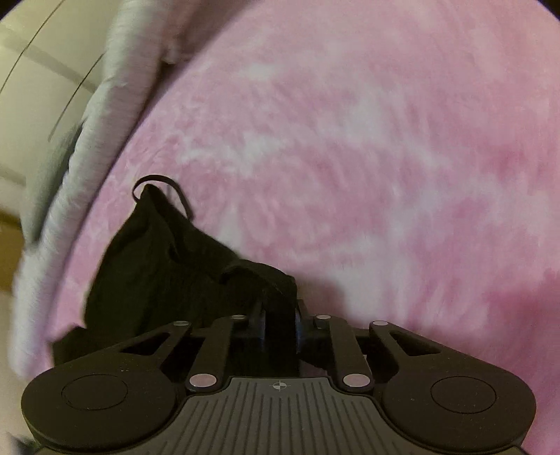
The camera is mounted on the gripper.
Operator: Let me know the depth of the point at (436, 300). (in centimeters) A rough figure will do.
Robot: roughly 13 cm
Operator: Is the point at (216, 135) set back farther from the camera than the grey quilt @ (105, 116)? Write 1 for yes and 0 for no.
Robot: 0
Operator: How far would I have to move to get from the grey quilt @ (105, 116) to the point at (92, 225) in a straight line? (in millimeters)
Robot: roughly 258 mm
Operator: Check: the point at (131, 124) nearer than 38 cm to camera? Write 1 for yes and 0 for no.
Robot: 0
